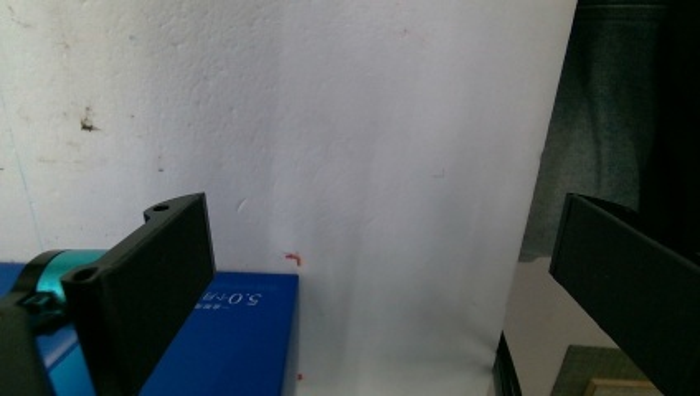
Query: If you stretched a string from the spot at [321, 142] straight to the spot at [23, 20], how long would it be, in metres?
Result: ~0.156 metres
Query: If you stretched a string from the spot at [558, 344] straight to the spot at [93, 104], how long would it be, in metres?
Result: ~1.212 metres
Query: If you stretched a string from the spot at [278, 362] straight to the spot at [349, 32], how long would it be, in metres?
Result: ~0.164 metres
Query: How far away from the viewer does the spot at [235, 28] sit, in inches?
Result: 7.1 inches, roughly.
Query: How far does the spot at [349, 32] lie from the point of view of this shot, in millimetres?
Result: I'd say 184 millimetres.
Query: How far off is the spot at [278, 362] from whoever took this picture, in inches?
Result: About 6.3 inches from the camera.
